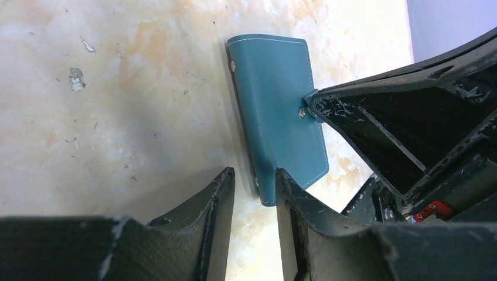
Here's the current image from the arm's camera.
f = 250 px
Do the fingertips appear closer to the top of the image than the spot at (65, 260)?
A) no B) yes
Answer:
B)
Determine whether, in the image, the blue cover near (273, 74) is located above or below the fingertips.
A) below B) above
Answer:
B)
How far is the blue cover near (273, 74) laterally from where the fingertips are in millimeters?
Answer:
13 mm right
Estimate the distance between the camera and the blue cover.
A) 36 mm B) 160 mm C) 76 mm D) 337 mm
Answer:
B)
